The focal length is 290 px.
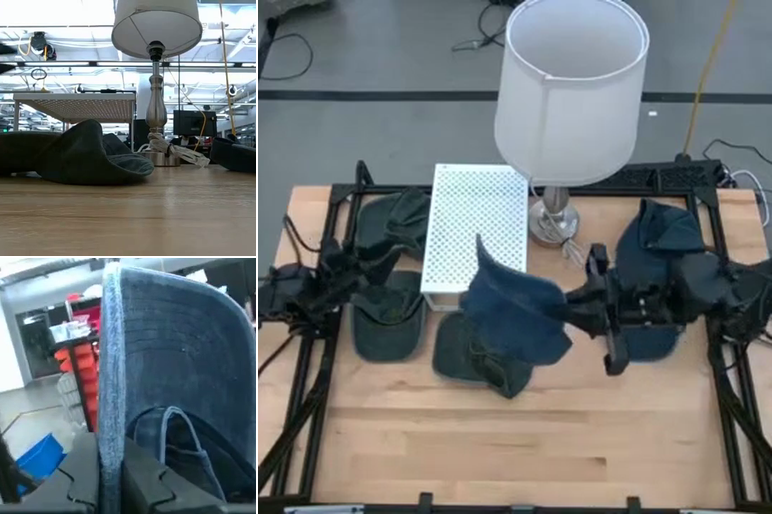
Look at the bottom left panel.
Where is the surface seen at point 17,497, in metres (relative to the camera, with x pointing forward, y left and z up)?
(0.590, 0.239, -0.242)

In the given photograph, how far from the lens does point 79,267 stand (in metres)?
5.113

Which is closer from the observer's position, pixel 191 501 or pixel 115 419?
pixel 191 501

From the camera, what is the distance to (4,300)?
4991mm

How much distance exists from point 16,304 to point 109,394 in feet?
18.200

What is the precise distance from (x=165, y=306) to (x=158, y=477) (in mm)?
104

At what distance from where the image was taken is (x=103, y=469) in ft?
0.267

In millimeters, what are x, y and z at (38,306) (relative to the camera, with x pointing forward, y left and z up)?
(5105, 1634, 1435)

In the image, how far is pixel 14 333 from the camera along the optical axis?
512.0cm

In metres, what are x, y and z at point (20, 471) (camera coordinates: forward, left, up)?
(0.588, 0.231, -0.183)

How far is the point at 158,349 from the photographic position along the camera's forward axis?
0.513ft

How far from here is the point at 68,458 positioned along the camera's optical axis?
0.078 m

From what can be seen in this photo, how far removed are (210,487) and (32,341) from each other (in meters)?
5.426

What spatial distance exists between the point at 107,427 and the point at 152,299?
86 mm

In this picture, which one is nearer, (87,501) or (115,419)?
(87,501)

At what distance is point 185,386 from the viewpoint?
0.537ft

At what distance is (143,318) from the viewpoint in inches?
5.85

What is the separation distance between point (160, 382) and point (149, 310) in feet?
0.123

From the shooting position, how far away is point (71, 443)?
119.53 inches

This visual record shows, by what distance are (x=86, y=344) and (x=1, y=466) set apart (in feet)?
6.951
